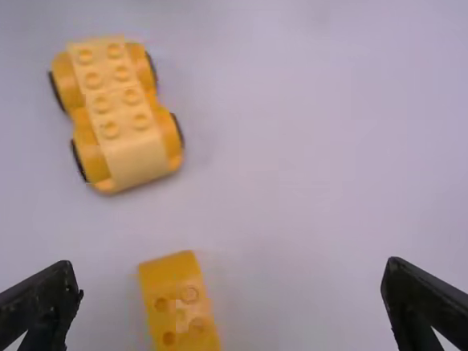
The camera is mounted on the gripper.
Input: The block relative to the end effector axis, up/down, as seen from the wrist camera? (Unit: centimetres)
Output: 5.8cm down
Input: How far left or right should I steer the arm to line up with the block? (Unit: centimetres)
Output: 2.6cm left
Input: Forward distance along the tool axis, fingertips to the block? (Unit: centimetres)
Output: Approximately 3.9cm
